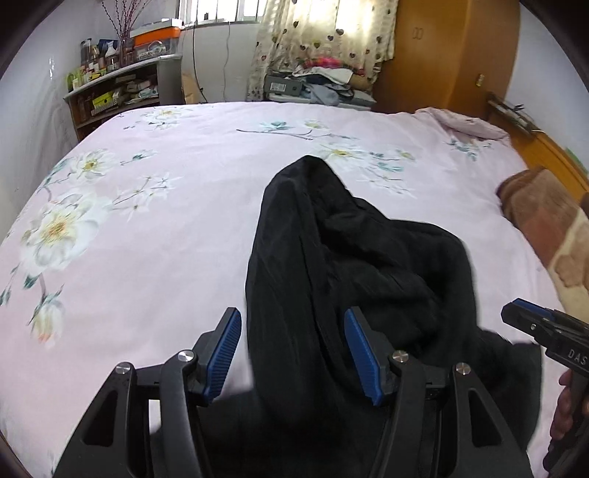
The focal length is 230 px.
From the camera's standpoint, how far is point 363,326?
97 millimetres

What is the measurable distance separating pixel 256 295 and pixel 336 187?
6.01 inches

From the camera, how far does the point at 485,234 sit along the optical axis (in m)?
0.357

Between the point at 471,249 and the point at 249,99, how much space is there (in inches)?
58.35

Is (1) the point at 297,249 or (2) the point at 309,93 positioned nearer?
(1) the point at 297,249

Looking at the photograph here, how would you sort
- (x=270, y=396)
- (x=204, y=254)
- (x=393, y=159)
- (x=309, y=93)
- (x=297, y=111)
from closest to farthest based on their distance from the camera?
(x=270, y=396)
(x=204, y=254)
(x=393, y=159)
(x=297, y=111)
(x=309, y=93)

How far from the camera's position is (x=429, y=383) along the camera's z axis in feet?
0.207

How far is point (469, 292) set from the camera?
183 mm

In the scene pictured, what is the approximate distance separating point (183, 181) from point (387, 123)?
75.2cm

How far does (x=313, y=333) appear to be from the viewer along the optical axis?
0.160 metres

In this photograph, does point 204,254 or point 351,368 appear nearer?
point 351,368

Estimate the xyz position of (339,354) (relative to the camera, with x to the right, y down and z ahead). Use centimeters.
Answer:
(3.7, 7.9, 15.9)

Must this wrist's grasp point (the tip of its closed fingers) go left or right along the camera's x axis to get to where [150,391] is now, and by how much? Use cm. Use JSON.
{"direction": "left", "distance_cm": 5.4}

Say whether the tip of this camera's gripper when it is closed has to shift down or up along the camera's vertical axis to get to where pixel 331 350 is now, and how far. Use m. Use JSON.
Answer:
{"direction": "down", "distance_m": 0.040}

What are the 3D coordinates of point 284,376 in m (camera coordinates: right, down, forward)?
(-0.005, 0.090, 0.147)

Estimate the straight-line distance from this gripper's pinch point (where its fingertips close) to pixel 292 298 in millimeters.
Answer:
38

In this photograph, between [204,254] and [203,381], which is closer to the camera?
[203,381]

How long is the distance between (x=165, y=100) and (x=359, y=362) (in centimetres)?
141.2

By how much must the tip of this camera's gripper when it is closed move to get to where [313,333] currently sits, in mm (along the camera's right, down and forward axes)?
(17, 25, 30)

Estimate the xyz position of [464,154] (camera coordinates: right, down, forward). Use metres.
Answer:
(0.685, -0.385, 0.634)

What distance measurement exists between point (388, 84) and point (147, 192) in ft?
5.279

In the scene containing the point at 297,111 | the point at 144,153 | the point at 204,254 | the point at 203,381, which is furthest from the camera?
the point at 297,111

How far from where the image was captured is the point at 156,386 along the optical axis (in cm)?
6.2

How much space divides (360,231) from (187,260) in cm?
20.6

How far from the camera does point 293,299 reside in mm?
168

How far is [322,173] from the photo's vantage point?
0.225m

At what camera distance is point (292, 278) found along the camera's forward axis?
174 mm
